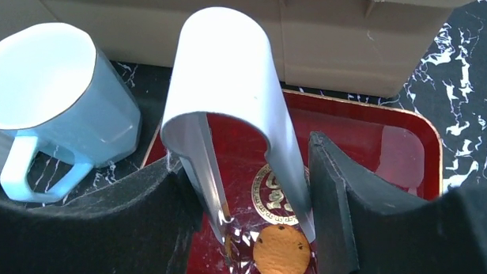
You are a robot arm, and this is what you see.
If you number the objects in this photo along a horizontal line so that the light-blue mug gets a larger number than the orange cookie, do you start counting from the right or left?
Right
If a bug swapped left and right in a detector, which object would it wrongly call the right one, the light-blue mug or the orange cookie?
The light-blue mug
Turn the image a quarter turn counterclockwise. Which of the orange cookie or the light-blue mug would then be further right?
The orange cookie
